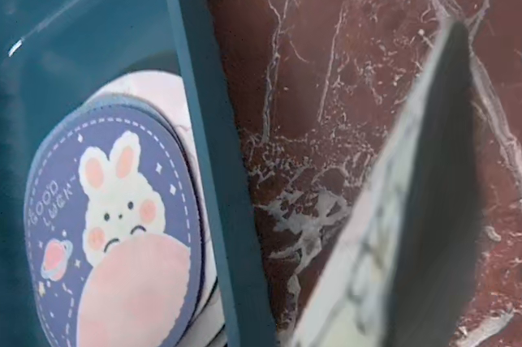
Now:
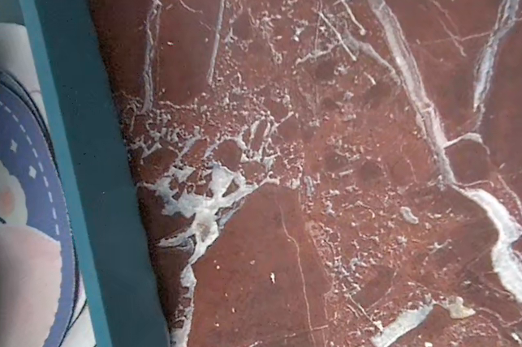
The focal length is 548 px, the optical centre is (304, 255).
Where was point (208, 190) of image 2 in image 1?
[314, 211]
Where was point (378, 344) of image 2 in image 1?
[463, 346]
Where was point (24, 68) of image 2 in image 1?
[170, 105]
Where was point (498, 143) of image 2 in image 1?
out of view
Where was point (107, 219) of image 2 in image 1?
[235, 229]
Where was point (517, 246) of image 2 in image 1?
out of view
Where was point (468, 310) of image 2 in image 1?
out of view
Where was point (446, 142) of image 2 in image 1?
out of view
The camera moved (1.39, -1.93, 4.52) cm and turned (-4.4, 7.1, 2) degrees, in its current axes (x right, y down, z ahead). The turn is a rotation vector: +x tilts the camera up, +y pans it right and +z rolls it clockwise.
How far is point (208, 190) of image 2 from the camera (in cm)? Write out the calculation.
Match in image 1: (314, 211)
Lens distortion: small
With the camera's turn undone = (314, 211) rotated by (4.4, -7.1, -2) degrees = (243, 169)
Disparity in x = 243 - 208 = 35 px
Pixels from centre = 243 - 304 = -61 px
Depth = (focal length · move right - pixels from centre · move ahead) / disparity = (548 · 1.39 - (-61) · 4.52) / 35 = (761.72 - (-275.72)) / 35 = 1037.44 / 35 = 29.6 cm
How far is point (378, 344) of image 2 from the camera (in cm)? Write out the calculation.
Match in image 1: (463, 346)
Lens distortion: small, but non-square pixels can throw off triangulation
Estimated depth ≈ 26.6 cm
